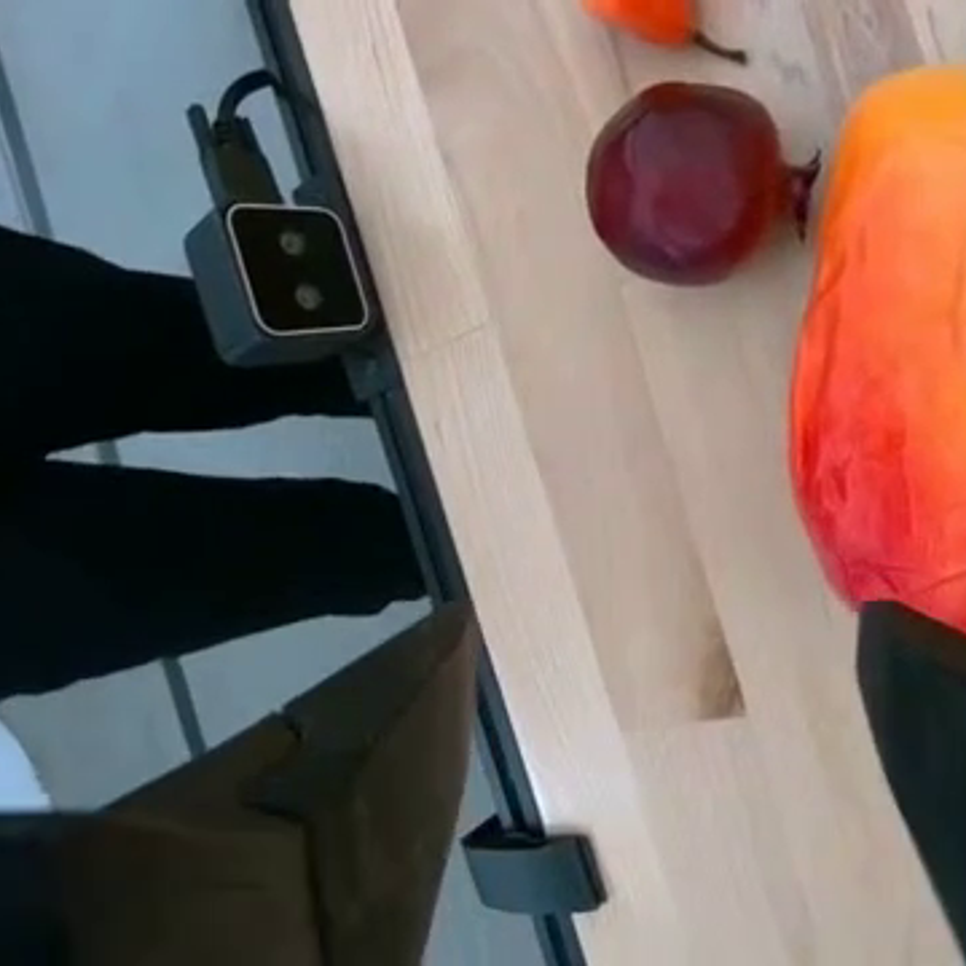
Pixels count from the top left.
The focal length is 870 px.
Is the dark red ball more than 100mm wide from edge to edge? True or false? False.
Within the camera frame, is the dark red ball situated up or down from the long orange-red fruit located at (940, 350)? Up.
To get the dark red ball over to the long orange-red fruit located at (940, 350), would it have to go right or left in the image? Right.
